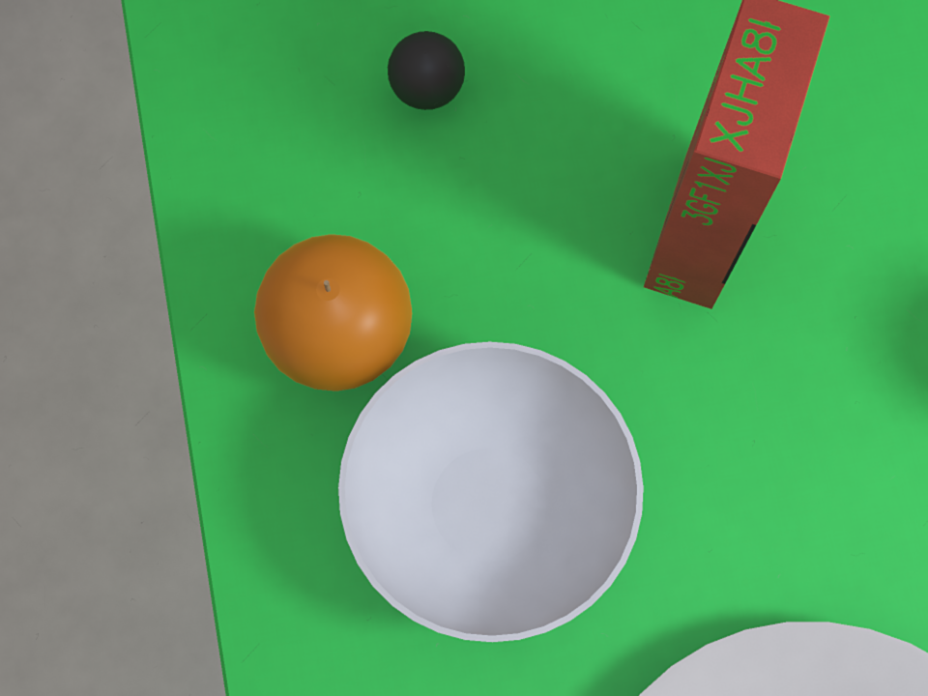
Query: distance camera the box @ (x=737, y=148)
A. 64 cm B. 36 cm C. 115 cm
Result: A. 64 cm
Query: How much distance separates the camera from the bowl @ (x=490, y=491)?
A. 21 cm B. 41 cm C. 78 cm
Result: C. 78 cm
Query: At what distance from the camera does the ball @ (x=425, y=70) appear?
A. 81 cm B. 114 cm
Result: A. 81 cm
